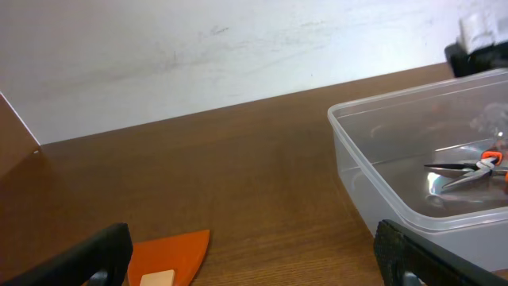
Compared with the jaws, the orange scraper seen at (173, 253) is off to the left.
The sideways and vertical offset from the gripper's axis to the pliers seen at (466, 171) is 25.7 centimeters right and 9.5 centimeters down.
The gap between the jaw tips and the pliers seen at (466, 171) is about 33.5 centimeters.
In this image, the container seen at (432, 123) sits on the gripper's right.
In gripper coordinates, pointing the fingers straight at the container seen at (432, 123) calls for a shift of 22.8 centimeters right and 4.9 centimeters down.
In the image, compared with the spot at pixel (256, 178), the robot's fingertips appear lower.
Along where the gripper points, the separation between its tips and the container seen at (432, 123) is 23.5 centimeters.
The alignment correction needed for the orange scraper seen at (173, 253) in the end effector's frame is 9.1 centimeters left and 16.3 centimeters down.
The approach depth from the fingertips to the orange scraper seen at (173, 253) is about 13.2 centimeters.
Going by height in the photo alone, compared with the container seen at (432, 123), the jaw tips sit lower.
